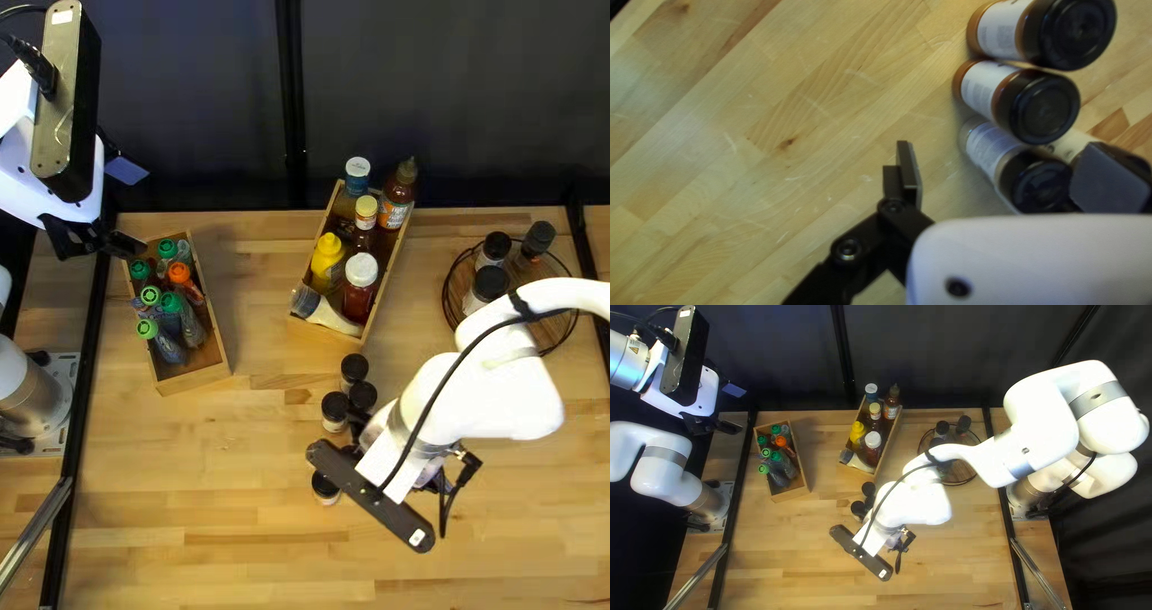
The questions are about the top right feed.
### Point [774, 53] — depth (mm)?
around 252 mm

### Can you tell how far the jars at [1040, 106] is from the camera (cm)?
around 18 cm

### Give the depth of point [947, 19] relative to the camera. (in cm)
around 26 cm

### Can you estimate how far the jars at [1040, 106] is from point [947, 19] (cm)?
around 12 cm

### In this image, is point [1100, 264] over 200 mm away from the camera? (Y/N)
N

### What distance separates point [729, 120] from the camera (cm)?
around 27 cm

